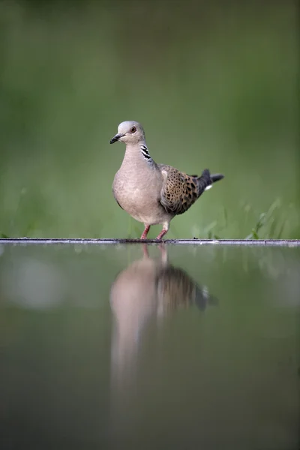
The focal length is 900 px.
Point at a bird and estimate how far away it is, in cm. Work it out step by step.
Pixel: (154, 182)
Opposite edges: (112, 139), (181, 214)
Size in pixels = sqrt((181 - 112)**2 + (214 - 139)**2) = 102 px
Real size ~ 15.0 cm
Depth = focal length * real size / size in pixels = 900 * 15.0 / 102 = 132.4 cm
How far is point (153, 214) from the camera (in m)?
1.328
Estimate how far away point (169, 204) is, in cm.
131.5
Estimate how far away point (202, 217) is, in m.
1.645
